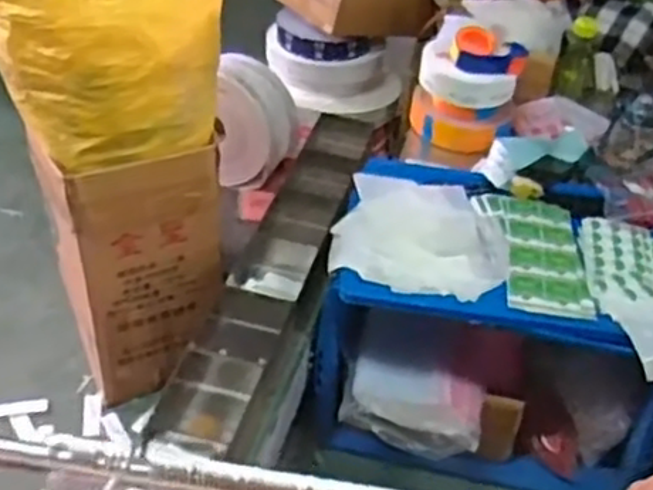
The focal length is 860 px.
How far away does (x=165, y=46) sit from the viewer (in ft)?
4.365

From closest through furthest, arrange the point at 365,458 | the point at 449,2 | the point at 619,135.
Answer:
the point at 365,458 → the point at 619,135 → the point at 449,2

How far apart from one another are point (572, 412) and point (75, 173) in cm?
102.1

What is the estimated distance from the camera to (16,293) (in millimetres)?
1996

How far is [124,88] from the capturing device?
4.414 ft

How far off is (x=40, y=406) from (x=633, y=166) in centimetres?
129.2

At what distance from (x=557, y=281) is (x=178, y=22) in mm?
762

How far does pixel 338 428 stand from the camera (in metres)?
1.610

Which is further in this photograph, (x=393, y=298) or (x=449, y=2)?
(x=449, y=2)

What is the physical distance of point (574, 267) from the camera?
1501 mm

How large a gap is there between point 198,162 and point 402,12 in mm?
1041

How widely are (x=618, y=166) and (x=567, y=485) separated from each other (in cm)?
65.4

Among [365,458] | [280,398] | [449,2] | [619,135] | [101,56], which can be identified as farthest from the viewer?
[449,2]

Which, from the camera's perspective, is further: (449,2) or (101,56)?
(449,2)

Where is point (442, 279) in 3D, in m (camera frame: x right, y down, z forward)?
(0.203, 0.060, 1.499)

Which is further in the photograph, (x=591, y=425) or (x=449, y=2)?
(x=449, y=2)

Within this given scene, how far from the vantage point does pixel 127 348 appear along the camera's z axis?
167.6 cm

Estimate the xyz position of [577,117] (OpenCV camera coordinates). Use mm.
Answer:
(559, -284, 1857)

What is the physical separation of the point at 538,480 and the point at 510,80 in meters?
0.797

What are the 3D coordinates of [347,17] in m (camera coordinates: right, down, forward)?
(0.052, -0.586, 2.177)

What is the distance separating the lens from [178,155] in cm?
146.4

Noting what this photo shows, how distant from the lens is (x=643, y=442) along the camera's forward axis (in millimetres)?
1512

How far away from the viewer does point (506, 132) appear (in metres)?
1.862
